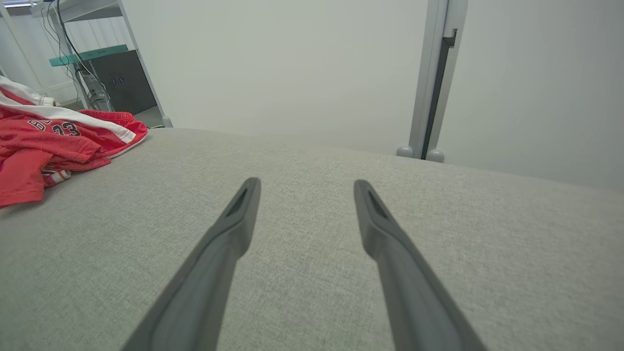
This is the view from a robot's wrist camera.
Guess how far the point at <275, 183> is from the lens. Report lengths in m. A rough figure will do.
approx. 0.28 meters

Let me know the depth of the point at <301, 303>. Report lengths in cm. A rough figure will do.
approx. 16 centimeters

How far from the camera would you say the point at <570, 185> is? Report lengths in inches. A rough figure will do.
approx. 10 inches

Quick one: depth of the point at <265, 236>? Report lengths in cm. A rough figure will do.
approx. 21 centimeters

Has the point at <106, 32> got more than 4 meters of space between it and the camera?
no

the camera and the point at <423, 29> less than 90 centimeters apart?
yes

